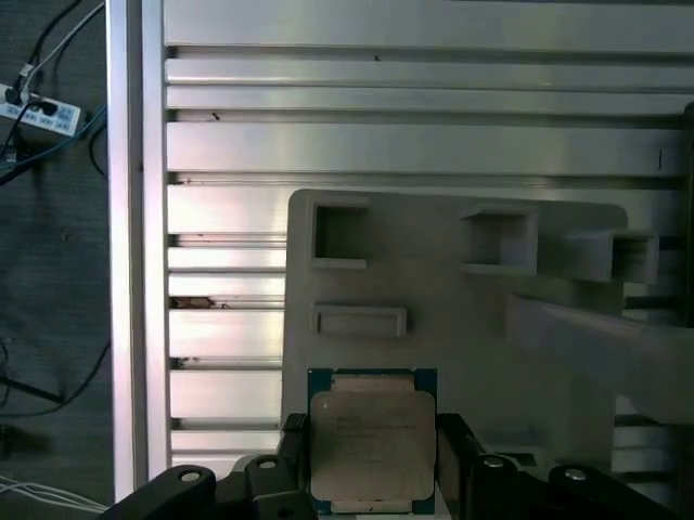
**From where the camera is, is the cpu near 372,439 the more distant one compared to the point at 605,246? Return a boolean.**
False

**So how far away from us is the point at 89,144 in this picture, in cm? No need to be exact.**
107

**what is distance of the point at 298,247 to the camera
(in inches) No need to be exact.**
11

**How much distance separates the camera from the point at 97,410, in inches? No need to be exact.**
44

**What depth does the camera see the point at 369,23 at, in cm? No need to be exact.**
27

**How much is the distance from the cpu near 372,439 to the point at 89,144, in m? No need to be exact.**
1.19

